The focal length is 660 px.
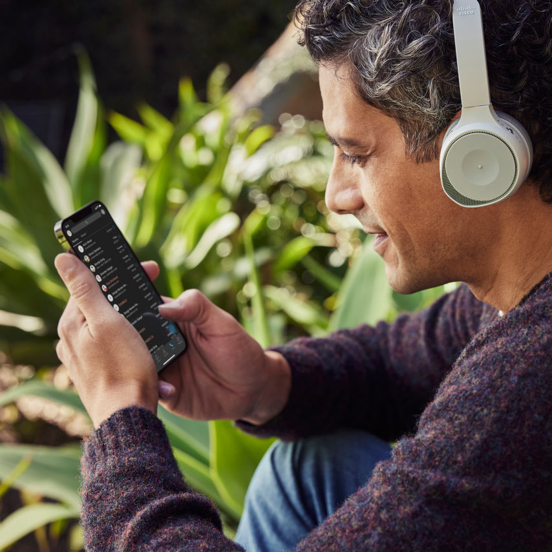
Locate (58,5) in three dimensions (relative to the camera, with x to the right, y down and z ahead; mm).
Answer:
(-1541, -1916, 4656)

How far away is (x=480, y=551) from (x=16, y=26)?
4902 mm

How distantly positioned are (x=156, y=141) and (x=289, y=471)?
1.72m

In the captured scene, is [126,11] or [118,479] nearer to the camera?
[118,479]

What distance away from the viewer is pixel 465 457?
48 centimetres

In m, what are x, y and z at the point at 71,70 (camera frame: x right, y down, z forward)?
(-1.45, -1.46, 4.66)

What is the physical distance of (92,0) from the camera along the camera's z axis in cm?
469

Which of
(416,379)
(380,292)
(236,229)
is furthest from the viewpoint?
(236,229)

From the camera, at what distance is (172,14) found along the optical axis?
186 inches

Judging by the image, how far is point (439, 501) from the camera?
0.48m

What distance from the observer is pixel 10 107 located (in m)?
3.77

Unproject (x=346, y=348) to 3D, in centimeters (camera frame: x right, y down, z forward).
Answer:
(10, 10, 92)

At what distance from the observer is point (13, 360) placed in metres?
1.72

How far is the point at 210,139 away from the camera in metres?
2.29

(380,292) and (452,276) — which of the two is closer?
(452,276)

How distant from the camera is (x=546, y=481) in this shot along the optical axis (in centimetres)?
48

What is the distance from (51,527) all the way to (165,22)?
410 cm

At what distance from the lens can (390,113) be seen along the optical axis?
601 millimetres

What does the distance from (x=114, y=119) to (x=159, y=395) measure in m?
2.29

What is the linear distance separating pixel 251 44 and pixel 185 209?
3.31m

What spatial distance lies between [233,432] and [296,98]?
185 cm

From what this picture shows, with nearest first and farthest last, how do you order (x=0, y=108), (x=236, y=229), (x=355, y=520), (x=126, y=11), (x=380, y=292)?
(x=355, y=520) < (x=380, y=292) < (x=236, y=229) < (x=0, y=108) < (x=126, y=11)

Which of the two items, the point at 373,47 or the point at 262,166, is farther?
the point at 262,166
